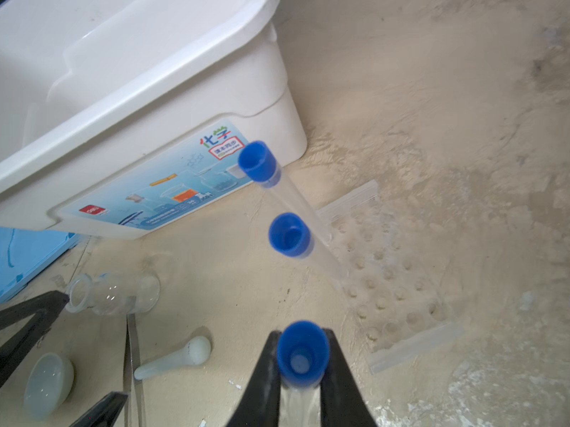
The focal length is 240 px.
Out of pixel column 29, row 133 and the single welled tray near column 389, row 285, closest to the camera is the single welled tray near column 389, row 285.
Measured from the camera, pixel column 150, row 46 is 32.1 cm away.
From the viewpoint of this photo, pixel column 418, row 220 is 22.8 cm away.
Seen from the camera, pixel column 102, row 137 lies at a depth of 17.2 cm.
